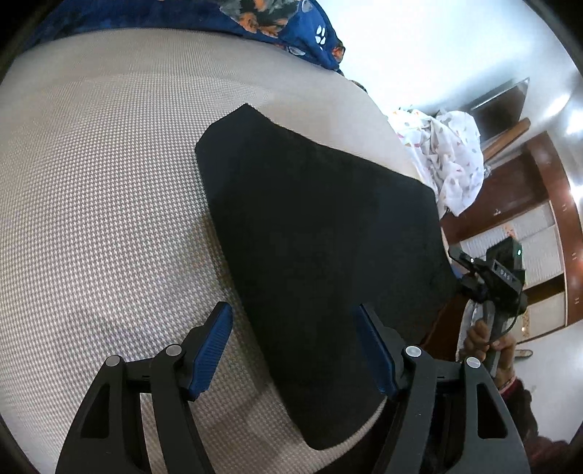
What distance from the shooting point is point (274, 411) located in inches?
4.66

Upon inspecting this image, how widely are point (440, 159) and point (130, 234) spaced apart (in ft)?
3.544

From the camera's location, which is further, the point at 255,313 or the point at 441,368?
the point at 255,313

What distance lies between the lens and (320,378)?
132 millimetres

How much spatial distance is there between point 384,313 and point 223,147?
198 mm

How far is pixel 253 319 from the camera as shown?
0.431ft

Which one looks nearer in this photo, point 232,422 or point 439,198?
point 232,422

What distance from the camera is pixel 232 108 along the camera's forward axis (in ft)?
0.621

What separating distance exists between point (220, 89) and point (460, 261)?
373 mm

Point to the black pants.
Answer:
(321, 248)

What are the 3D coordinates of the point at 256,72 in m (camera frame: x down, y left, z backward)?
(-0.244, 0.050, -0.241)

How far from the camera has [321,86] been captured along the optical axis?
34.9cm

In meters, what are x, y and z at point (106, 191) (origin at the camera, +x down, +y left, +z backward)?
(-0.035, 0.116, -0.101)

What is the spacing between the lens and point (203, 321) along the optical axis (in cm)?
11.8

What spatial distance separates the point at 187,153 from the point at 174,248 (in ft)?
0.247

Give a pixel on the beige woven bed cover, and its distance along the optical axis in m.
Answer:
(102, 204), 0.098 m

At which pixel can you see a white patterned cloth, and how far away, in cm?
[448,160], 74.9 cm

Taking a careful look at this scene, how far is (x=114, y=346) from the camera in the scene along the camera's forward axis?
3.21 inches

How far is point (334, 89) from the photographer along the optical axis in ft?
1.264

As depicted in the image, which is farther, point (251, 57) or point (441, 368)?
point (251, 57)
